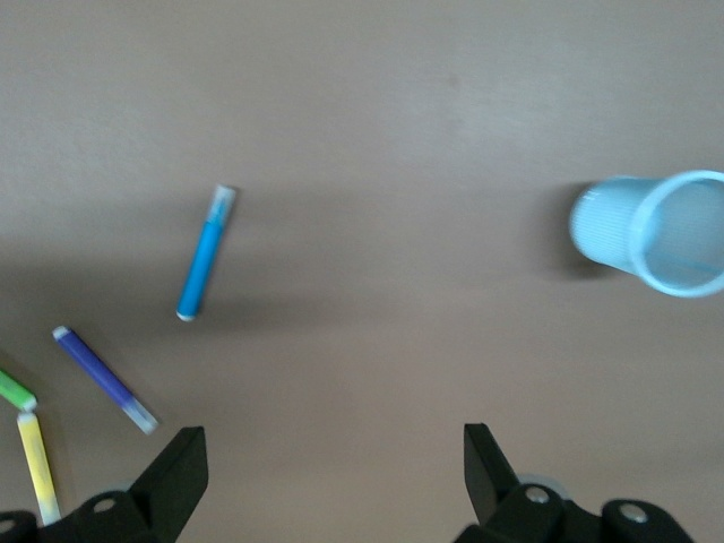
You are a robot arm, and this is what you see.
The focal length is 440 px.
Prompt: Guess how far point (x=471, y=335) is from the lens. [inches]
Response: The distance from the camera to point (x=471, y=335) is 16.9 in.

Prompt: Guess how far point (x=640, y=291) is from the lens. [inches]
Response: The range from the camera to point (x=640, y=291) is 16.5 in.

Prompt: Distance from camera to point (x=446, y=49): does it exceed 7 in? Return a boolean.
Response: True

